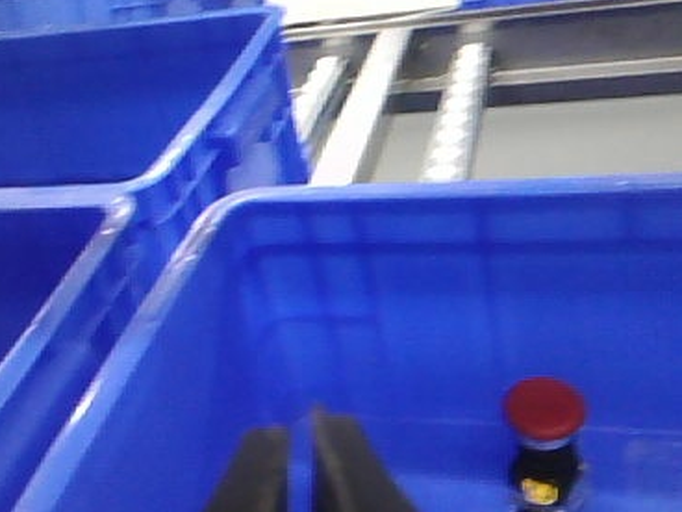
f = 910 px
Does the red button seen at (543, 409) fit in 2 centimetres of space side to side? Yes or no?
No.
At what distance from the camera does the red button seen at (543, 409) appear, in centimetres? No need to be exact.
43 centimetres.
